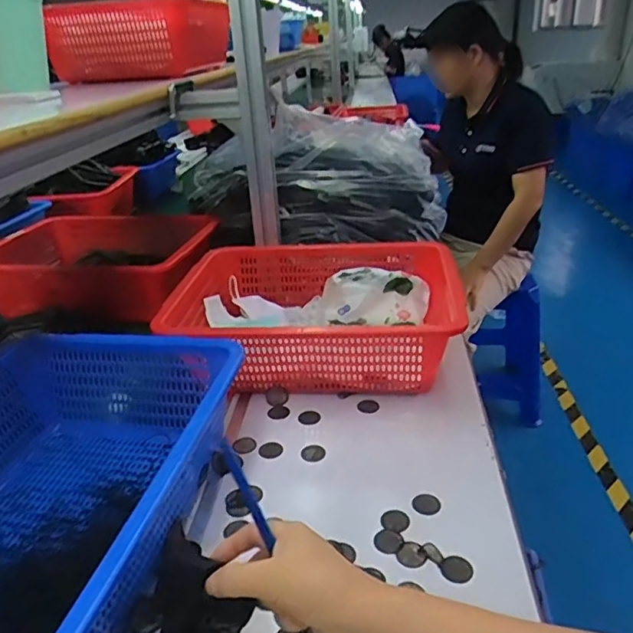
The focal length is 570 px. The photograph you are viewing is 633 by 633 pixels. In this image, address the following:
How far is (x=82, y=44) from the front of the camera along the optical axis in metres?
0.952

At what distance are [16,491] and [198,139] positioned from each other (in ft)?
5.955

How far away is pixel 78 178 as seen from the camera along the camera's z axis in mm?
1359

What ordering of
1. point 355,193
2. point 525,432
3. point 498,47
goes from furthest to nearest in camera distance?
point 525,432
point 498,47
point 355,193

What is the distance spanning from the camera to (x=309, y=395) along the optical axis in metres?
0.727

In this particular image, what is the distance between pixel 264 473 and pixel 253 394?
0.142 meters

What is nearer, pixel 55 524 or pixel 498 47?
pixel 55 524

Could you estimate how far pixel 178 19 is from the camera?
34.34 inches

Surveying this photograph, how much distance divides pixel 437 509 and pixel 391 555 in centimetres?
7.7

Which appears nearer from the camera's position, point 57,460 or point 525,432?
point 57,460

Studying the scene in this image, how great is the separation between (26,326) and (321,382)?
1.618 ft

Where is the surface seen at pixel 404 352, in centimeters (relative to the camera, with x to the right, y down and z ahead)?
(10.4, 4.2, 67.9)

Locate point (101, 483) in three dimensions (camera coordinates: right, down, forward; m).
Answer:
(-0.234, 0.181, 0.622)

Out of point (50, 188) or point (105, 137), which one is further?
point (50, 188)

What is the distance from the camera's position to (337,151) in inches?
40.64

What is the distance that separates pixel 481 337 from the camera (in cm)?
188.5

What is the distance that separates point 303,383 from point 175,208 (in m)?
1.165

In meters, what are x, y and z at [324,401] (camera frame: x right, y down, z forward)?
(0.010, 0.108, 0.720)

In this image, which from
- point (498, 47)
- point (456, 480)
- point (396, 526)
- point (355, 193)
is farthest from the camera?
point (498, 47)

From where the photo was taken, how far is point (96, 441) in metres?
0.675

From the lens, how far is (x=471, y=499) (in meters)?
0.579

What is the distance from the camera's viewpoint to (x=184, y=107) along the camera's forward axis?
0.856 meters

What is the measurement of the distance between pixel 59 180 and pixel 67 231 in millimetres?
234
